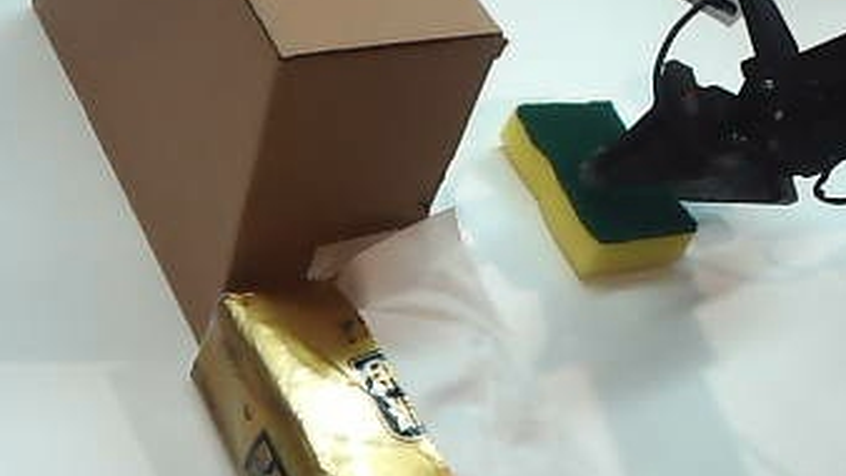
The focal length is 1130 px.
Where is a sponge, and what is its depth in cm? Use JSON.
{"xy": [611, 229], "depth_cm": 59.1}
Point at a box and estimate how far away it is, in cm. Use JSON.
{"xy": [276, 51], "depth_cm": 36.6}
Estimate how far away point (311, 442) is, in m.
0.409
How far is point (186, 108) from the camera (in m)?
0.441
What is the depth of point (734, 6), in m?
0.601
